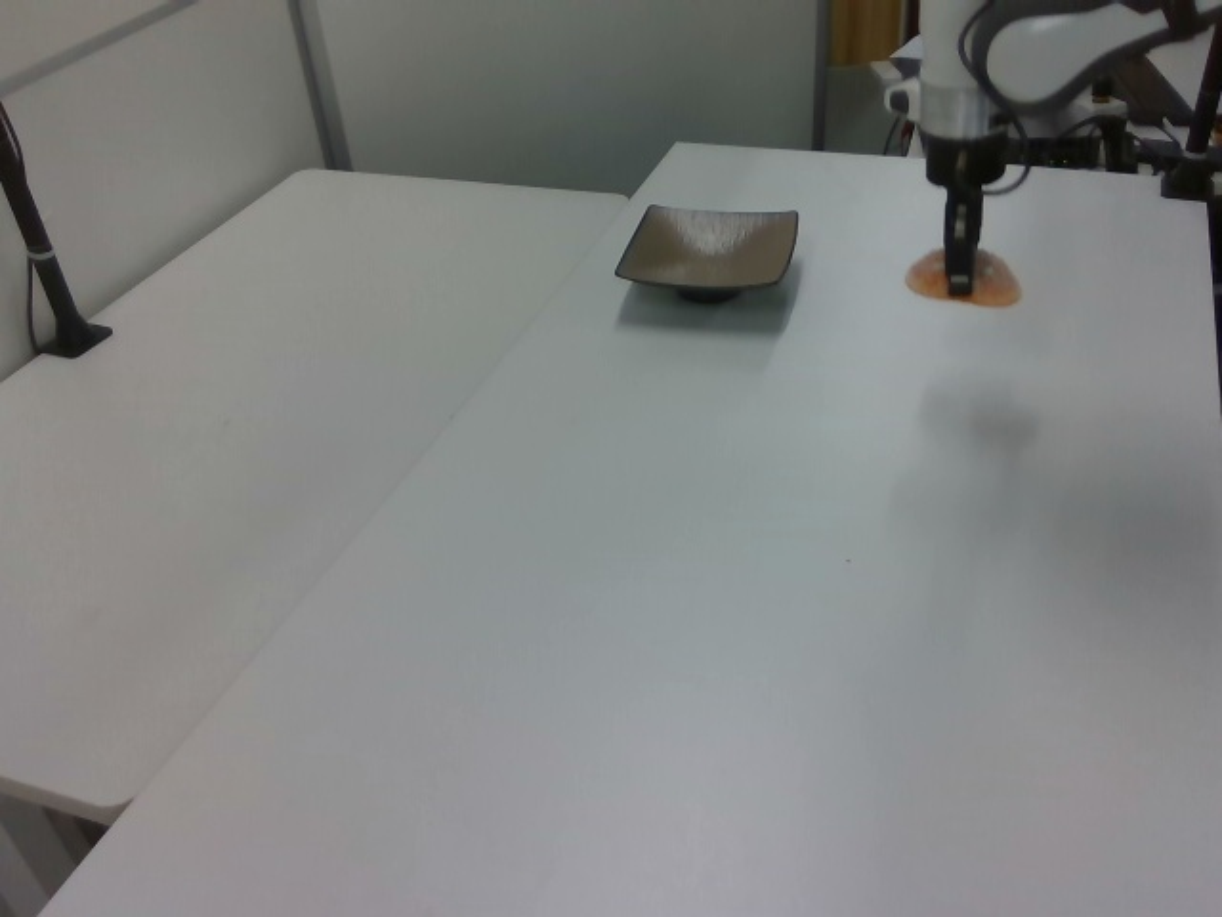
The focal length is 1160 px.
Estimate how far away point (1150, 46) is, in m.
0.891
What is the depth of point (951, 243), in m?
1.127
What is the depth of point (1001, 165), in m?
1.116
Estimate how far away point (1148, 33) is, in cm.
88.5
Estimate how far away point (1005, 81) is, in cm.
94.2
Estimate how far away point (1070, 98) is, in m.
0.941
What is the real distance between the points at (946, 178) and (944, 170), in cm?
0.8
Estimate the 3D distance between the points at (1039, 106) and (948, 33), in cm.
13.2
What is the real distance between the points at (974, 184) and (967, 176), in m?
0.011
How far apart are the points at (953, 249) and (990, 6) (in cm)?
22.5
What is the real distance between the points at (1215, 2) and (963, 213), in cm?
30.8
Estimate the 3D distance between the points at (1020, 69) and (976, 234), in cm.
24.6
